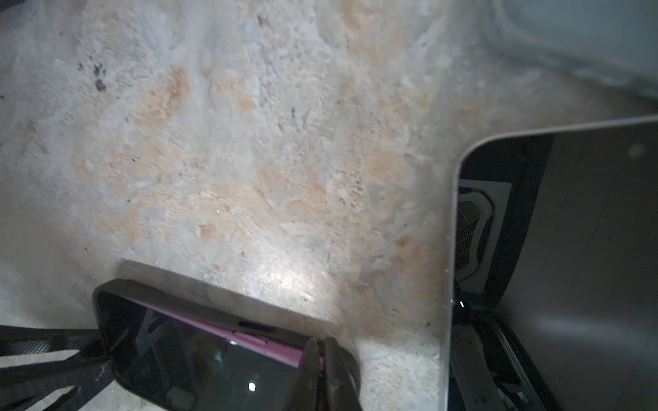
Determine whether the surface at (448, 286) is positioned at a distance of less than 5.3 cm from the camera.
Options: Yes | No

No

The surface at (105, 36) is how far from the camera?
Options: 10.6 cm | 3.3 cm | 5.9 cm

10.6 cm

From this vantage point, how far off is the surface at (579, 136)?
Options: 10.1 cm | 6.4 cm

6.4 cm

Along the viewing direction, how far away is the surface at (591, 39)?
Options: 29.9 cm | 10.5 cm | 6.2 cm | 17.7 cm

6.2 cm

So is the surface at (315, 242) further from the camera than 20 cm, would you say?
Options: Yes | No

No

